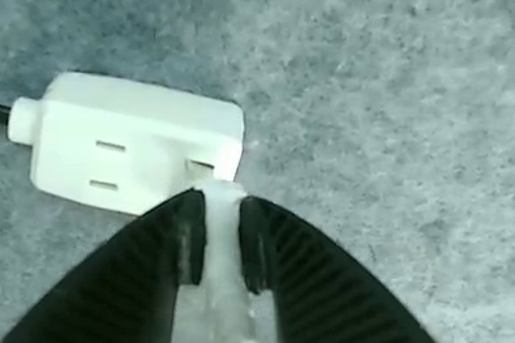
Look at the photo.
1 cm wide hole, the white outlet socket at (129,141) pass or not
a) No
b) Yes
a)
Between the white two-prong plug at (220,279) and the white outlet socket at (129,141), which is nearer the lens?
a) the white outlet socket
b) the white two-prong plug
b)
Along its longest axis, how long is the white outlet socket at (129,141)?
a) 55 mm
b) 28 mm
a)
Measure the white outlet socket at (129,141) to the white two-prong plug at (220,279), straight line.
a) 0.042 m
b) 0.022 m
a)
